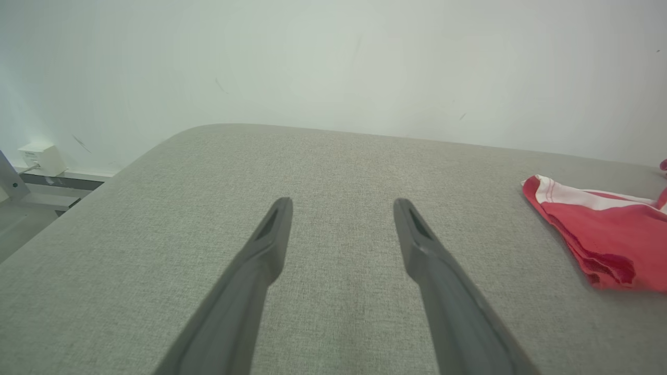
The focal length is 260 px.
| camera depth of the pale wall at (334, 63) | 55.7 cm |
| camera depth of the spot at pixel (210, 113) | 64.2 cm |
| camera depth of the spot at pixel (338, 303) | 18.7 cm |
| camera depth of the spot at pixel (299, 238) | 23.1 cm |
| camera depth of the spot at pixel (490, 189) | 30.3 cm |
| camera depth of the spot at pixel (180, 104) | 63.7 cm |
